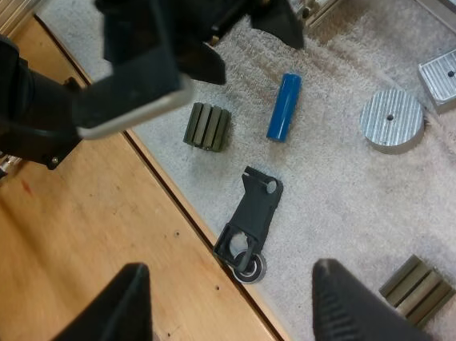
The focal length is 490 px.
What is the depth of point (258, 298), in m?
0.449
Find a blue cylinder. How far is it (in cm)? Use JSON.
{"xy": [288, 97], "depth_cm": 46.4}
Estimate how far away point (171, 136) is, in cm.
53.0
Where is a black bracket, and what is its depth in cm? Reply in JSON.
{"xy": [250, 220], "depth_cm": 45.5}
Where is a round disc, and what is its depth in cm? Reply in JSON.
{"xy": [393, 117], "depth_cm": 40.5}
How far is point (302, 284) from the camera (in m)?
0.434
